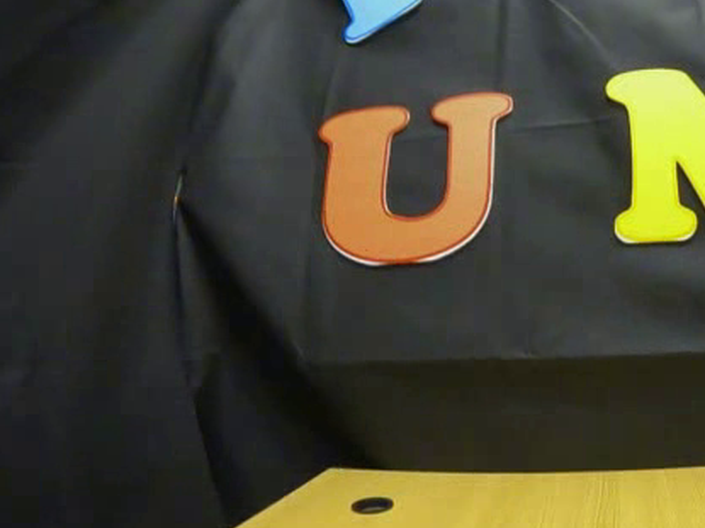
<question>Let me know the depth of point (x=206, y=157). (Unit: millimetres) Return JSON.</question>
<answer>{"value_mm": 859}</answer>
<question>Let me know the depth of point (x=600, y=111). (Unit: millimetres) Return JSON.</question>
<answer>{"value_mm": 663}</answer>
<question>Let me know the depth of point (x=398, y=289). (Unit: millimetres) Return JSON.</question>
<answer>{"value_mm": 718}</answer>
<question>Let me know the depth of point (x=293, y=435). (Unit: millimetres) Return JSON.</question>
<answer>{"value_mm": 763}</answer>
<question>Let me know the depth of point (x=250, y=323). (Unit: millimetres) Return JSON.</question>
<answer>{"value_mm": 783}</answer>
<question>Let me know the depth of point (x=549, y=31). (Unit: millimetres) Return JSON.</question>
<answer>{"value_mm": 722}</answer>
